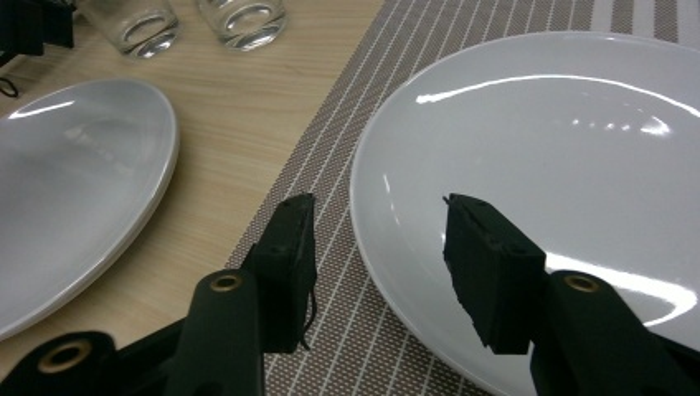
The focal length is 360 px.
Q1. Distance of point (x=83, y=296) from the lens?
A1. ~0.199 m

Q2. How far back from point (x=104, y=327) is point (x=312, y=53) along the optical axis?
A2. ~0.095 m

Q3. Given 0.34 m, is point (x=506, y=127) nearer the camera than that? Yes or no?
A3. yes

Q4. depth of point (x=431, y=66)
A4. ~0.215 m

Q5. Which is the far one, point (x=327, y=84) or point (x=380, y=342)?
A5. point (x=327, y=84)

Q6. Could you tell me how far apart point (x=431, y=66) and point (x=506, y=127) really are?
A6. ~0.058 m

